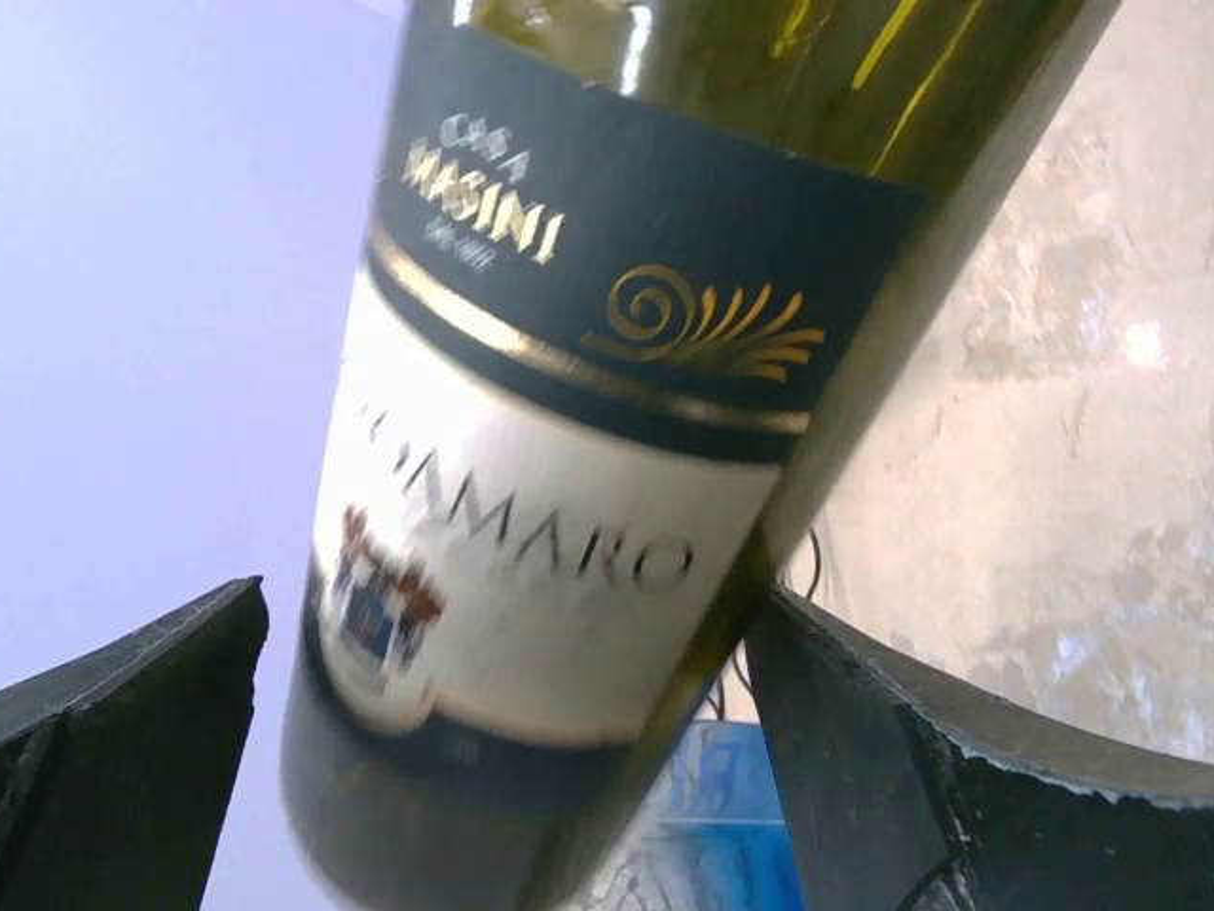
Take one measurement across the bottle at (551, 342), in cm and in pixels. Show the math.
True size ≈ 6.6 cm
Edges: (368, 234), (820, 501)
Size in pixels = √((820 − 368)² + (501 − 234)²) = 525 px
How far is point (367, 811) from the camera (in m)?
0.129
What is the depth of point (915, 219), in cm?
8.0
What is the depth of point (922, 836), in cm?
8.2
